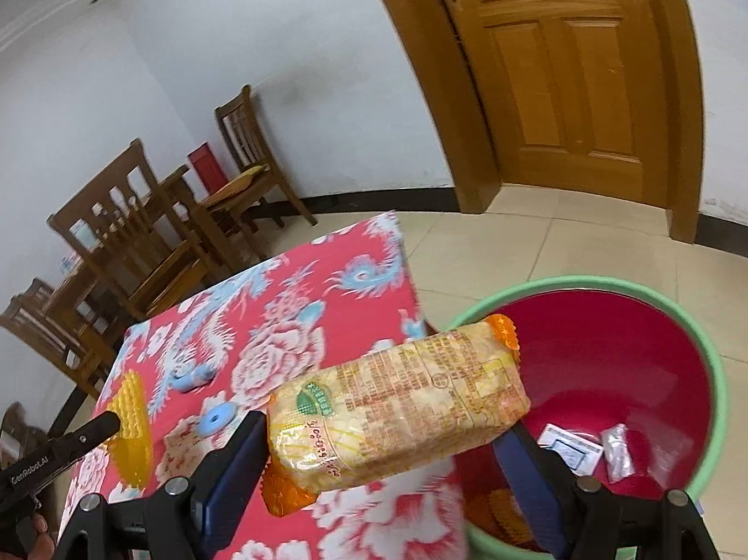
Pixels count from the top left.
<question>Suppose a person claims the white card at (581, 454) is closer to the lens than the snack packet at (397, 409). Is that person wrong or right?</question>
<answer>Wrong</answer>
<question>Which of the snack packet at (397, 409) or the blue disc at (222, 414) would a ball rolled straight from the camera at constant speed take longer to hit, if aimed at each in turn?</question>
<answer>The blue disc</answer>
<question>From the camera's viewpoint, on which side of the blue disc is the white card at (581, 454) not located: left or right?</question>
<answer>Left</answer>
<question>To separate the white card at (581, 454) from the snack packet at (397, 409) by inserting the gripper between them, on which side of the snack packet at (397, 409) does it enter in the image, right or left?</question>
<answer>Right</answer>
<question>Supposing the image were spun a quarter turn twice, would the snack packet at (397, 409) lie to the right or left of the blue disc?</question>
<answer>Left</answer>
